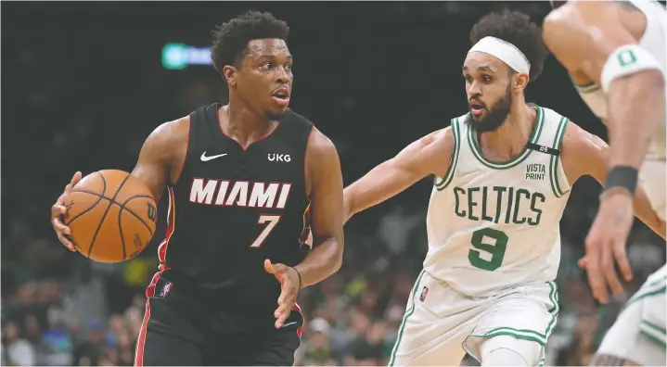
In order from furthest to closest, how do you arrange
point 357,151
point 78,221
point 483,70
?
point 357,151, point 483,70, point 78,221

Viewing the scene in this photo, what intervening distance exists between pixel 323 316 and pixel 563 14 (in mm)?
17203

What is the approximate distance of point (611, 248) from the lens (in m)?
6.35

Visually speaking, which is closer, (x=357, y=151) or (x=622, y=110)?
(x=622, y=110)

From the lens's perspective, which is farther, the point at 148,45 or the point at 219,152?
the point at 148,45

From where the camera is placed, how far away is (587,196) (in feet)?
98.8

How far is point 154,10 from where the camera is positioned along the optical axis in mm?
31656

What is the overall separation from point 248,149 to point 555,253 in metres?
2.31

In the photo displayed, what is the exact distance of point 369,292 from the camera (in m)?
26.4

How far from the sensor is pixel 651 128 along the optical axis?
665 cm

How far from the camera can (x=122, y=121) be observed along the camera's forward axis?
106 ft

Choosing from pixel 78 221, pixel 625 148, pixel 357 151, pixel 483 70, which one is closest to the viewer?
pixel 625 148

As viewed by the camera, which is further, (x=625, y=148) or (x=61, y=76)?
(x=61, y=76)

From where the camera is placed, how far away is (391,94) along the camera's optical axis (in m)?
32.1

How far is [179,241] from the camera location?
376 inches

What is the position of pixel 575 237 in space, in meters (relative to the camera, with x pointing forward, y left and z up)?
(28.34, -3.42, -0.77)

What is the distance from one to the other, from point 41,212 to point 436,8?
265 inches

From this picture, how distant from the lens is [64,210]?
9203mm

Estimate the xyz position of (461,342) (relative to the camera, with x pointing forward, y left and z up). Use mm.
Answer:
(10867, -692, -860)

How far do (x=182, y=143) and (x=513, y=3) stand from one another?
57.9ft

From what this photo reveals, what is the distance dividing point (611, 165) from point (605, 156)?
406 cm

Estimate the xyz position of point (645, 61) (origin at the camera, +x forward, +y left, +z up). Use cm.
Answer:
(668, -104, 41)

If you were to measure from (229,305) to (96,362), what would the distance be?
46.0 ft
